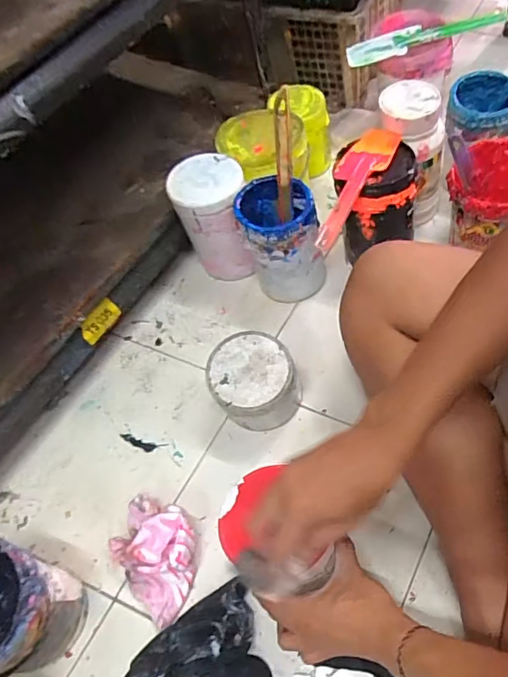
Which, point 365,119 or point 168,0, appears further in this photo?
point 365,119

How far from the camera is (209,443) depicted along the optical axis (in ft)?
2.061

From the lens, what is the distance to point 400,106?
26.10 inches

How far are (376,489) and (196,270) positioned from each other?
550 millimetres

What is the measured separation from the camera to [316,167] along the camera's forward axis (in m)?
0.887

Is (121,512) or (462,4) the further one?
(462,4)

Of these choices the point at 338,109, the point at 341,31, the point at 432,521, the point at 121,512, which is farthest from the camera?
the point at 338,109

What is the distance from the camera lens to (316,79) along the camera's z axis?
95.7 centimetres

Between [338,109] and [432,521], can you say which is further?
[338,109]

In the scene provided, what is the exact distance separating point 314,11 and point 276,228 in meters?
0.440

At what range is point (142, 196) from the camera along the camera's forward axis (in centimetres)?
80.8

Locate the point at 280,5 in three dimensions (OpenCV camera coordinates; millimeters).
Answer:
(61, -493, 849)

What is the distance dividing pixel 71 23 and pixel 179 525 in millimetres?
511

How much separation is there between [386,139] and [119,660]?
0.710 metres

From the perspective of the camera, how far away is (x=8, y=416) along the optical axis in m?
0.645

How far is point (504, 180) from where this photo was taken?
2.196 feet

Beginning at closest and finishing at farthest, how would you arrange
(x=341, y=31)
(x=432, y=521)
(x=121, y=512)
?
(x=432, y=521)
(x=121, y=512)
(x=341, y=31)

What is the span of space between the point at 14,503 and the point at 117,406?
0.555 ft

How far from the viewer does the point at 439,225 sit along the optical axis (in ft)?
2.523

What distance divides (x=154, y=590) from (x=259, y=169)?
0.557m

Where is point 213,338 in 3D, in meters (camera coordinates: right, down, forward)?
(-0.048, 0.012, 0.744)

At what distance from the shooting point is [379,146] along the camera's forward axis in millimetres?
658

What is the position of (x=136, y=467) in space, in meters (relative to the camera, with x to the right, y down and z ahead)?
(-0.143, 0.176, 0.644)
